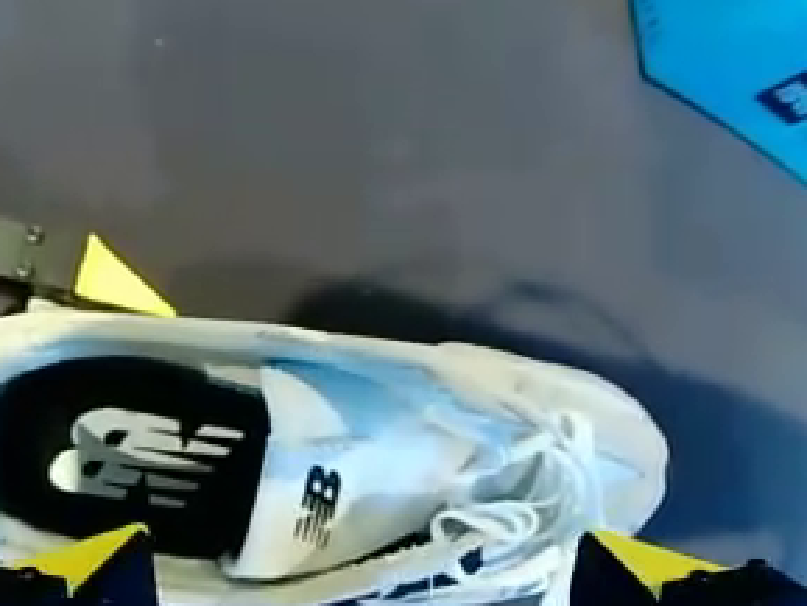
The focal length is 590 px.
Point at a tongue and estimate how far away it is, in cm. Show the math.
Location: (361, 473)
Edges: (340, 562), (373, 380)
Apparent size = √((373 - 340)² + (562 - 380)²) = 185 px
True size ≈ 4.7 cm
Distance from the camera = focal length × true size / apparent size = 590 × 4.7 / 185 = 15.0 cm
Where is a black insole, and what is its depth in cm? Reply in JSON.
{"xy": [87, 445], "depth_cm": 16.5}
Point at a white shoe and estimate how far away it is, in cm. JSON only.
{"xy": [300, 467], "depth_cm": 13.3}
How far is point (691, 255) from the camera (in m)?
0.336
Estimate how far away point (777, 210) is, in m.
0.392
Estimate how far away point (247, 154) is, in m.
0.242
